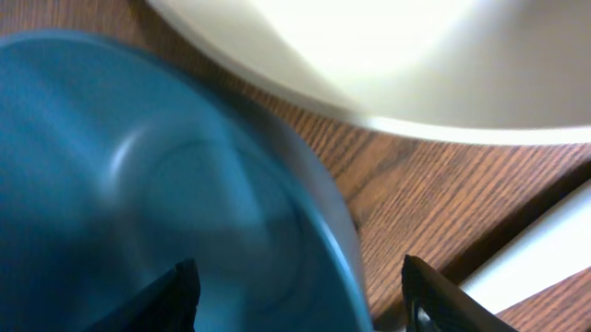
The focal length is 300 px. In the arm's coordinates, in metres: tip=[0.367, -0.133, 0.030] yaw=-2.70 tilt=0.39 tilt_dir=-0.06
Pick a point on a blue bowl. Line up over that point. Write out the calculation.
Blue bowl: at (157, 174)
Where the gripper would land: (319, 230)
Error right in the picture: about -0.083 m
Error up in the picture: about 0.016 m
Picture right, in the arm's axes = (cos(yaw), sin(yaw)) = (cos(-2.70), sin(-2.70)) = (-0.904, -0.427)
Picture up, in the arm's axes = (-sin(yaw), cos(yaw)) = (0.427, -0.904)
Move = error right * picture right + error up * picture up = -0.083 * (-0.904, -0.427) + 0.016 * (0.427, -0.904) = (0.082, 0.021) m
Target = tip + move = (0.367, -0.133) + (0.082, 0.021) = (0.449, -0.112) m
Distance to move = sqrt(0.082^2 + 0.021^2) = 0.085 m
Lined up before moving (within 0.02 m)? 0.085 >= 0.02, so no
